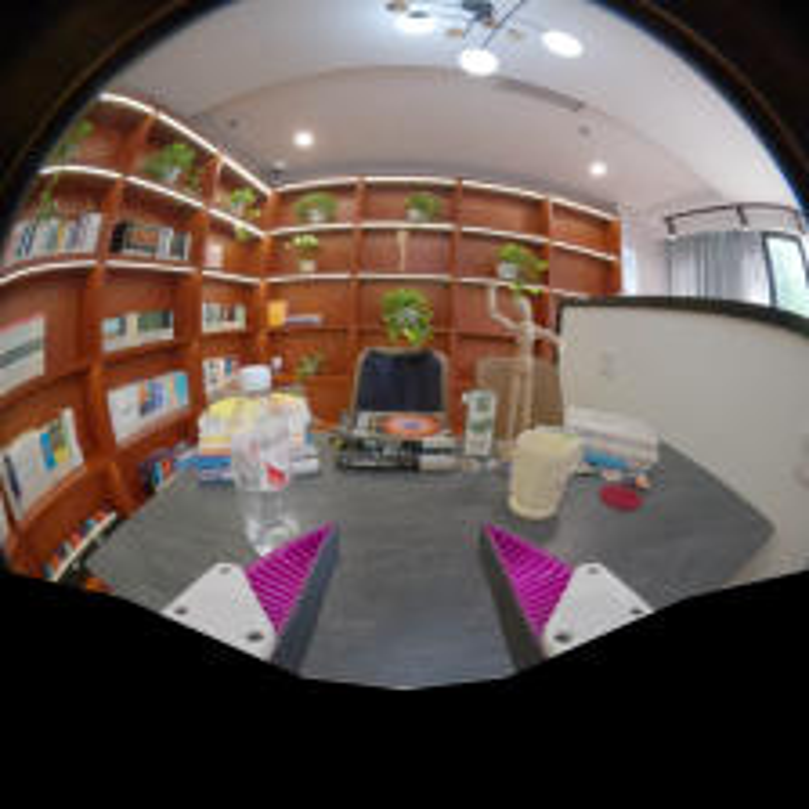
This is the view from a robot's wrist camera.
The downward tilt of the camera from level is 15°.
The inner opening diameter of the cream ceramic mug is 8 cm.
